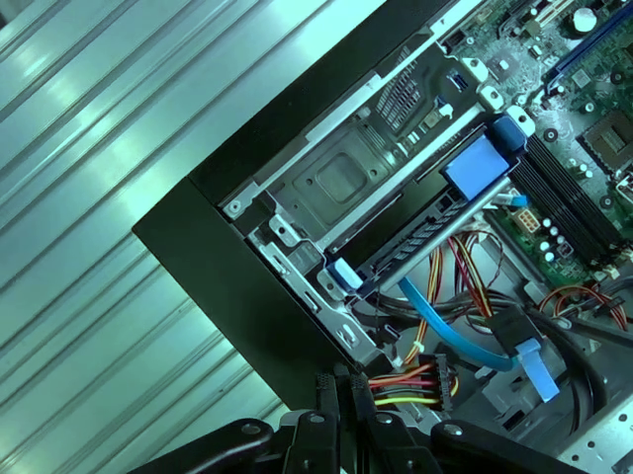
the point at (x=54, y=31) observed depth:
14 inches.
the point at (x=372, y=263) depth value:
8 inches.
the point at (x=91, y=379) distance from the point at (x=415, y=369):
12 inches.
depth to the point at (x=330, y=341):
7 inches.
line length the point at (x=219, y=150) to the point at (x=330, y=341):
4 inches.
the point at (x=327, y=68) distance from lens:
7 inches.
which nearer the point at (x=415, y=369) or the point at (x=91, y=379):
The point at (x=415, y=369).
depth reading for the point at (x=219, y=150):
7 inches.
